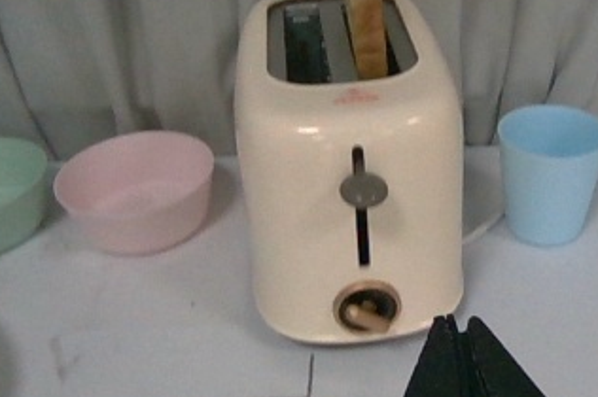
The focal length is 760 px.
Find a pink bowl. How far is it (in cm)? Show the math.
Location: (135, 189)
Edges: (55, 192), (209, 192)
Apparent span = 209 - 55 = 154 px
Physical span ≈ 11.5 cm
Distance = focal length · physical span / apparent span = 760 · 11.5 / 154 = 56.8 cm
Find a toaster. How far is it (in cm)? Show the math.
Location: (351, 163)
Edges: (241, 174), (462, 154)
Apparent span = √((462 - 241)² + (174 - 154)²) = 222 px
Physical span ≈ 12.3 cm
Distance = focal length · physical span / apparent span = 760 · 12.3 / 222 = 42.1 cm
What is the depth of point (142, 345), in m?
0.477
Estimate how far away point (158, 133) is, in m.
0.617
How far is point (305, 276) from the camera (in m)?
0.426
